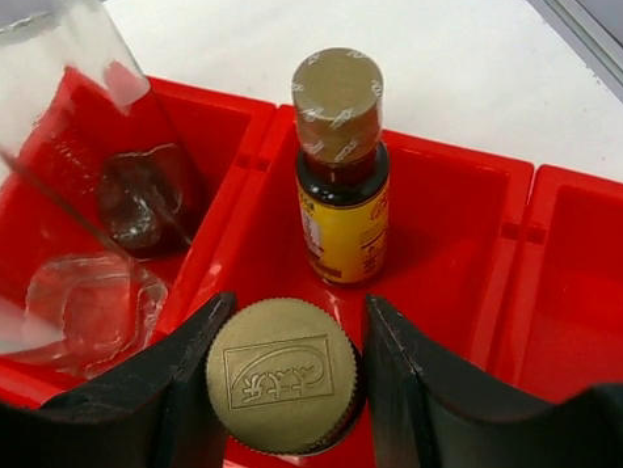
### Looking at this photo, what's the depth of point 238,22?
Approximately 37.2cm

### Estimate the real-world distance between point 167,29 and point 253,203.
Approximately 22.0cm

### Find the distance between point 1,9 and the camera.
Approximately 13.8cm

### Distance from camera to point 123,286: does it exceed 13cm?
Yes

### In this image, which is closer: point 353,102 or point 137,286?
Point 353,102

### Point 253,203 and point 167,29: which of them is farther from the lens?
Point 167,29

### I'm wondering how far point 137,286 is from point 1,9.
Approximately 14.4cm

